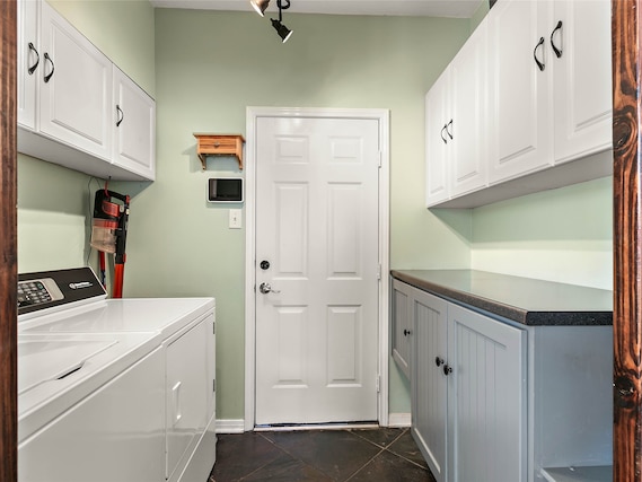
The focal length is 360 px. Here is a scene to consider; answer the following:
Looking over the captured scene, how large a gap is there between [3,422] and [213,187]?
1.97 metres

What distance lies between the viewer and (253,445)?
2145 mm

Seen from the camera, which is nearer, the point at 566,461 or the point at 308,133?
the point at 566,461

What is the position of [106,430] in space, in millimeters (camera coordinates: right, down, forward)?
(-551, 488, 945)

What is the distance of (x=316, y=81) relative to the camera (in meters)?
2.34

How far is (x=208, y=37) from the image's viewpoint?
2319 mm

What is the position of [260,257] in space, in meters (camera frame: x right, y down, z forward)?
(-0.39, 0.11, 2.34)

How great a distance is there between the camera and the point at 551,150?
1.20 metres

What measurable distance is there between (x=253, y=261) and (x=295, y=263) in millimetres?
266

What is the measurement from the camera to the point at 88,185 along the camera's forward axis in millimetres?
2063

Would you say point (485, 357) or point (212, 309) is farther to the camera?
point (212, 309)

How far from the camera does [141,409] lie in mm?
1134

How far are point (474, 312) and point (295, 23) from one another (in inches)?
82.4

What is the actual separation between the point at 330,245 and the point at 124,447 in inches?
61.3

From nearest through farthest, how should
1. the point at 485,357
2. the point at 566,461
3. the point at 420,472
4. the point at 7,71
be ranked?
1. the point at 7,71
2. the point at 566,461
3. the point at 485,357
4. the point at 420,472

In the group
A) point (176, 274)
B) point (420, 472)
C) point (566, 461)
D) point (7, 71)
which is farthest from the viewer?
point (176, 274)

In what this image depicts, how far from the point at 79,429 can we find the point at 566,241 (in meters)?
1.83

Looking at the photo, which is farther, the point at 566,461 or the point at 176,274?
the point at 176,274

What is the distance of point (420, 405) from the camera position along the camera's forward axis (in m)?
1.82

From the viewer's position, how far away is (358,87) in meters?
2.35

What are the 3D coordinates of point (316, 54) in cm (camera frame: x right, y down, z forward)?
(-3, -120, 234)

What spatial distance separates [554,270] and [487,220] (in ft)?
2.14

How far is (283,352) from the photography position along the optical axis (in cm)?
235
